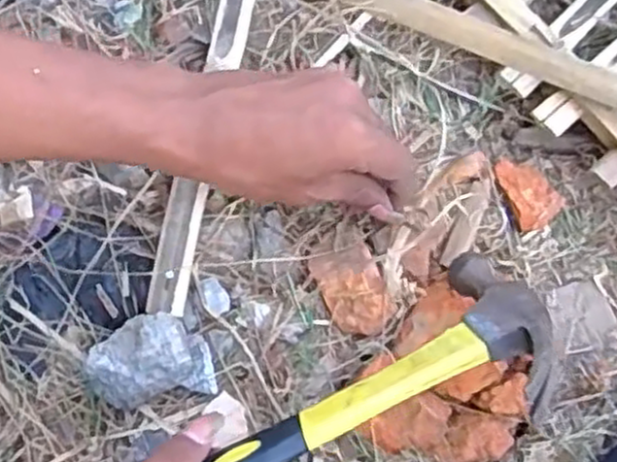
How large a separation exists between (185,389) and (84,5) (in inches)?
9.24

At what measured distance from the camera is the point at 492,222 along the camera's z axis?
442mm

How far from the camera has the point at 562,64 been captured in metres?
0.418

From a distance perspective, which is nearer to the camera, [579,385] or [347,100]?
[347,100]

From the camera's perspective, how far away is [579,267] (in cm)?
44.8

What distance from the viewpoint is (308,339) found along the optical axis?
0.423 metres

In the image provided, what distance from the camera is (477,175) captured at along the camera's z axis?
1.468 ft

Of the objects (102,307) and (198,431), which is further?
(102,307)

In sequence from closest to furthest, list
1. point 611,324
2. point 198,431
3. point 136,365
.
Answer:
point 198,431
point 136,365
point 611,324

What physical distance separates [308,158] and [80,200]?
5.85 inches

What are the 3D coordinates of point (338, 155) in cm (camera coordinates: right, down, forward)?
(1.4, -3.6, 36.1)

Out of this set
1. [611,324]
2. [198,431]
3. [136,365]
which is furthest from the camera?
[611,324]

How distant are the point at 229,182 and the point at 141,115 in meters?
0.057

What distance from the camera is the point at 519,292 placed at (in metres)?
0.361

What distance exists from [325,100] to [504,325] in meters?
0.137

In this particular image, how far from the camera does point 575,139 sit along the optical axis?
0.457m

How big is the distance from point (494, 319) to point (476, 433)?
0.091m

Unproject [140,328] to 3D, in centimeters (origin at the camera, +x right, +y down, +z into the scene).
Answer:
(-9.0, 5.2, 39.7)

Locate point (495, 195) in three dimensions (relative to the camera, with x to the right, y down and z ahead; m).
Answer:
(0.109, -0.021, 0.440)

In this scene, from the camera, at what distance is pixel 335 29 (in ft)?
1.534

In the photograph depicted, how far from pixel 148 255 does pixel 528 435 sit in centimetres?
23.2

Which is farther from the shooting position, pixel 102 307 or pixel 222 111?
pixel 102 307

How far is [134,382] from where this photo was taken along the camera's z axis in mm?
387
